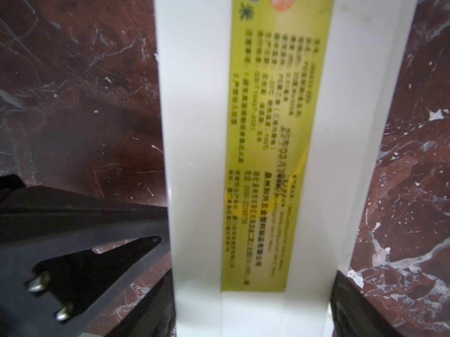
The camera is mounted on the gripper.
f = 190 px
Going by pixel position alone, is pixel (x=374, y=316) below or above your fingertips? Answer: below
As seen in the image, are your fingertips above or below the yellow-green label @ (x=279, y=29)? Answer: below
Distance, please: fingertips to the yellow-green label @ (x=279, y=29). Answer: 9.9 centimetres
